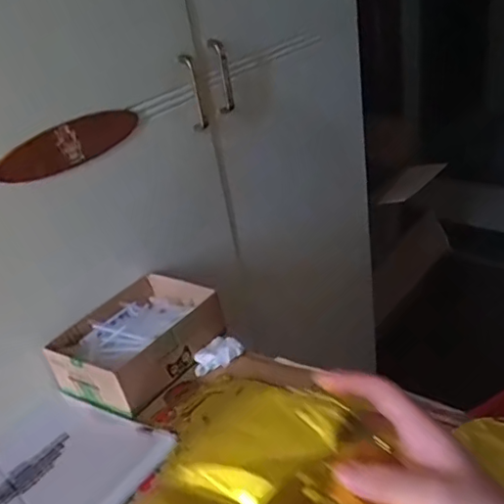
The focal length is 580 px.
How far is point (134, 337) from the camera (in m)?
0.71
